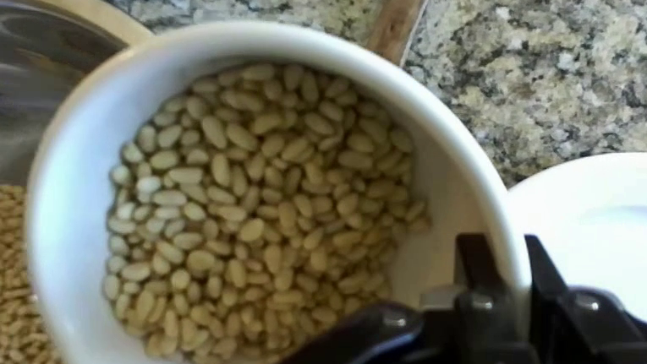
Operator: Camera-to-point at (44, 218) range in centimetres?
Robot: 16.8 cm.
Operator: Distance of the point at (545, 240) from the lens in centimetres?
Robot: 28.9 cm.
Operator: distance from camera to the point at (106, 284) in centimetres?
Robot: 18.3 cm.
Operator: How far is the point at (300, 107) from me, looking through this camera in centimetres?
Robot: 17.0 cm.
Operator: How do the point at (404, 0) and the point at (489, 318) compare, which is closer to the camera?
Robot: The point at (489, 318).
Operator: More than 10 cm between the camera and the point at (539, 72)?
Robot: Yep.
